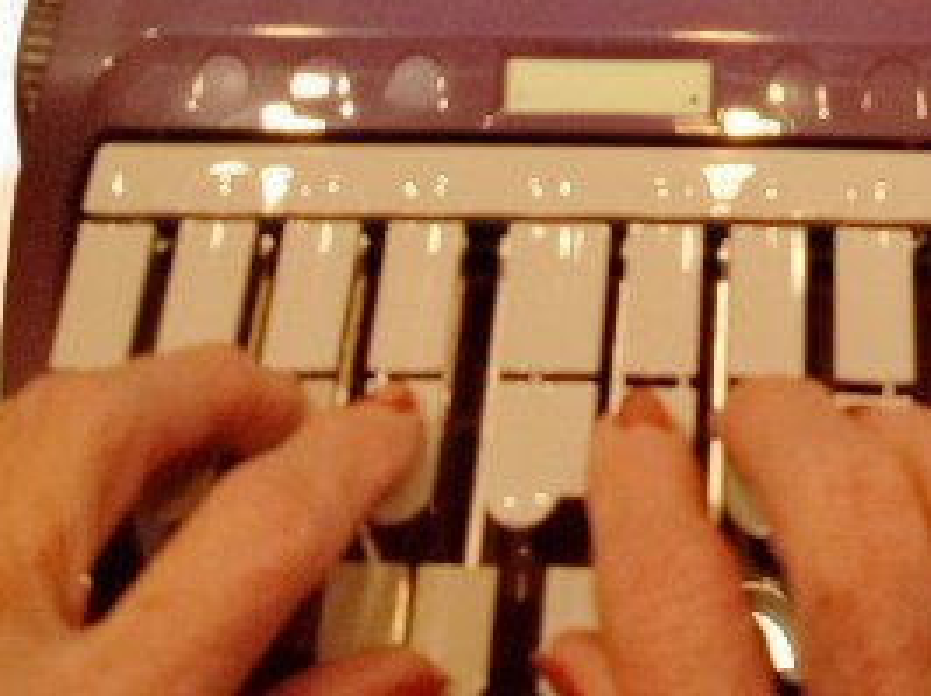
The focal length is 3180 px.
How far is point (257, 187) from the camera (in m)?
0.57
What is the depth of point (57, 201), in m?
0.59
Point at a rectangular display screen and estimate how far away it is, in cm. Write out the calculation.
Pixel: (610, 89)
Opposite edges: (505, 82), (712, 89)
Size in pixels = sqrt((712 - 505)^2 + (89 - 82)^2) = 207 px
True size: about 3.8 cm
Depth = focal length * true size / size in pixels = 3180 * 3.8 / 207 = 58.4 cm
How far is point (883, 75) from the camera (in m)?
0.59
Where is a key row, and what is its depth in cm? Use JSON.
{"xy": [642, 327], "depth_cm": 55.2}
